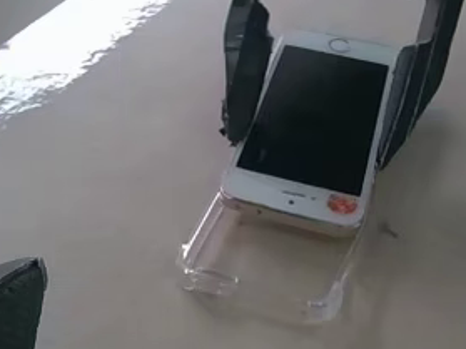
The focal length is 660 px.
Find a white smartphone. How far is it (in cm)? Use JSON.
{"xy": [303, 164], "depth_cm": 25.1}
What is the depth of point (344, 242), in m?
0.236
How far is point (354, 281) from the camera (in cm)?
22.3
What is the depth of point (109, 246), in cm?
23.2
